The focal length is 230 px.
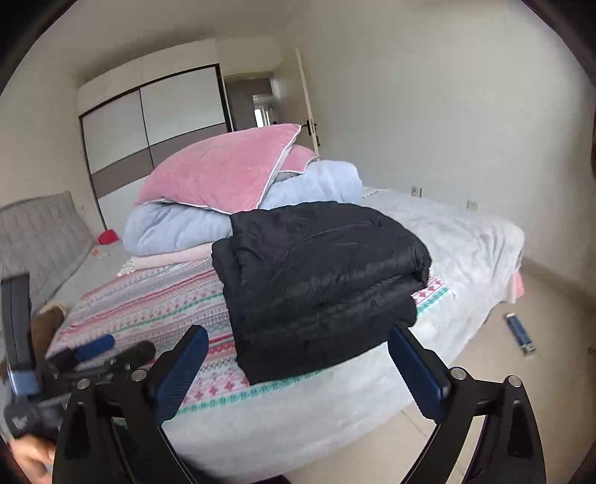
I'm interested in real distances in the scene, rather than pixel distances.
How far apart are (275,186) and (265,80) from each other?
121.24 inches

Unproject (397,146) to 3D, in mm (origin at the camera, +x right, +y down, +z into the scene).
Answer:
(799, -905, 1560)

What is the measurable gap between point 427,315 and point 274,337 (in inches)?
12.28

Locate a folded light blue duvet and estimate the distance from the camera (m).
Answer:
(178, 223), 0.767 m

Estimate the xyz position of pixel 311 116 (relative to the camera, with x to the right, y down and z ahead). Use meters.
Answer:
(0.158, -1.613, 2.241)

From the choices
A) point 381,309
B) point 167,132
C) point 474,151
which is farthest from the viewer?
point 167,132

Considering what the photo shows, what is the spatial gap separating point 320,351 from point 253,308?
12.1cm

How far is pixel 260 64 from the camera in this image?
217.9 centimetres

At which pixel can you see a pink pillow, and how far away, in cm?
(219,167), 69.1 cm

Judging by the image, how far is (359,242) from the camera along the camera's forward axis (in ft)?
1.034

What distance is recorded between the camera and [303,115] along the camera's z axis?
2332mm

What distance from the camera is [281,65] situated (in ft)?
7.271

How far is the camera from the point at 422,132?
1.303 metres

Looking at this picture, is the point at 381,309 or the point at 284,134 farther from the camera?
the point at 284,134

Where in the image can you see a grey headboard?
(37, 231)

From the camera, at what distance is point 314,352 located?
0.299 metres

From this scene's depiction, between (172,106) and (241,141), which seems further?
(172,106)

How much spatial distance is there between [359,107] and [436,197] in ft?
3.405

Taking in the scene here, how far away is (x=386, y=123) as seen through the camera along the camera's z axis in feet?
5.055

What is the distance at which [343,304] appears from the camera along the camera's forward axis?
0.933 ft
